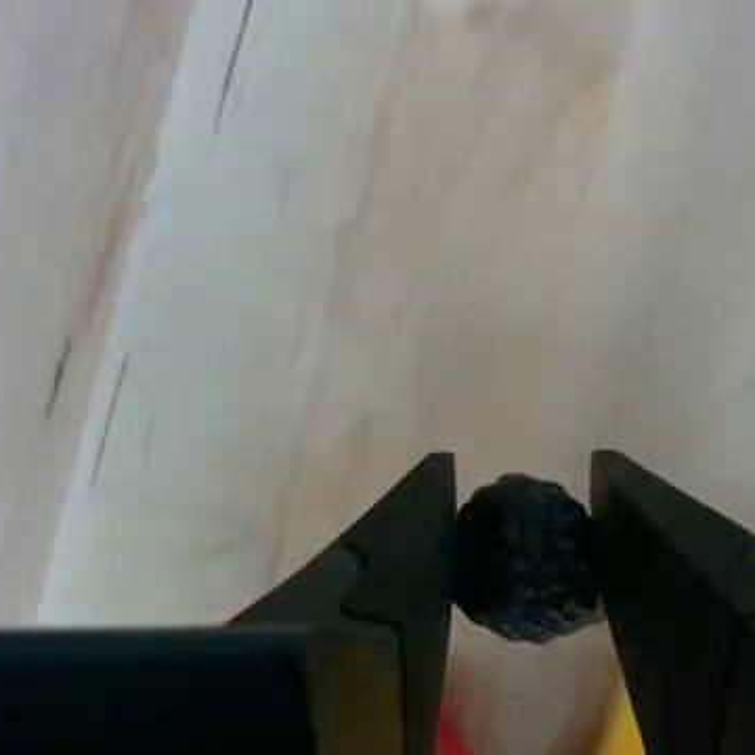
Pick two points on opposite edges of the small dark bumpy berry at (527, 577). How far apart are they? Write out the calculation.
Physical size ≈ 2.3 cm
Endpoints: (527, 477), (527, 640)
Apparent size = 640 − 477 = 163 px
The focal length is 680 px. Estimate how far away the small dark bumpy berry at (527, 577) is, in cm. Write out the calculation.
Depth = focal length × physical size / apparent size = 680 × 2.3 / 163 = 9.6 cm
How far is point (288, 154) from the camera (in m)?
0.140
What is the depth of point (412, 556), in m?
0.071
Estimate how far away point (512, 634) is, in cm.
9.7
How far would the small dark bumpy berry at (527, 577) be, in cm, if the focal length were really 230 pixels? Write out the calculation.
Depth = focal length × physical size / apparent size = 230 × 2.3 / 163 = 3.2 cm
